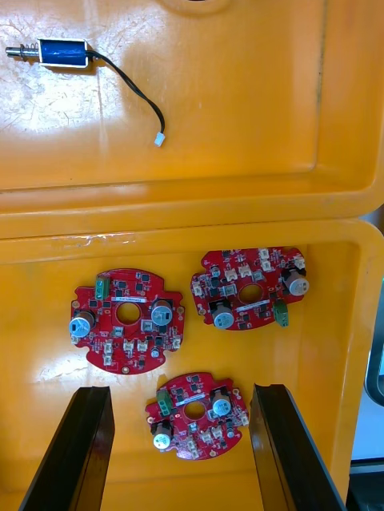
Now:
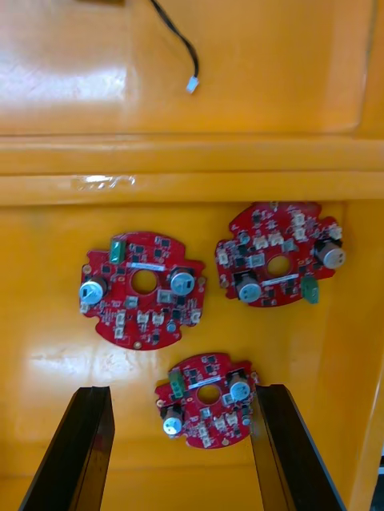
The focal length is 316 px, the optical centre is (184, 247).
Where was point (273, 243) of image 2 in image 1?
[242, 275]
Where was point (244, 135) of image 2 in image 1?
[211, 179]
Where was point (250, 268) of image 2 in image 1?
[224, 297]
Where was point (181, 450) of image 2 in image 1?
[173, 461]
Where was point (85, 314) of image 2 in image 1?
[76, 344]
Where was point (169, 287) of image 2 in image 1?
[150, 318]
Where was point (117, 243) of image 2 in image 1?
[101, 282]
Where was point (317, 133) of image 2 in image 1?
[277, 174]
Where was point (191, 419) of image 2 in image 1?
[180, 433]
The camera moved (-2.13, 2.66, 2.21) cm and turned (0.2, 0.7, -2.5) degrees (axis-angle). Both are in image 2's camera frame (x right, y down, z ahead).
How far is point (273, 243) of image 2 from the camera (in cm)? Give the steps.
Same point in image 1: (242, 275)
Lens distortion: small
Without the rotation = (242, 275) rotated by (-0.2, -0.7, 2.5) degrees = (237, 278)
Parallax in x = 237 - 273 = -36 px
Pixels from centre = 237 - 184 = 53 px
Depth = (focal length · move right - pixels from centre · move ahead) / parallax = (316 · (-2.13) - 53 · 2.21) / (-36) = (-673.08 - 117.13) / (-36) = -790.21 / (-36) = 22.0 cm
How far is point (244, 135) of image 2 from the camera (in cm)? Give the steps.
Same point in image 1: (211, 179)
Lens distortion: small
Without the rotation = (211, 179) rotated by (-0.2, -0.7, 2.5) degrees = (210, 181)
Parallax in y = 181 - 135 = 46 px
Pixels from centre = 181 - 247 = -66 px
Depth = (focal length · move down - pixels from centre · move ahead) / parallax = (316 · 2.66 - (-66) · 2.21) / 46 = (840.56 - (-145.86)) / 46 = 986.42 / 46 = 21.4 cm
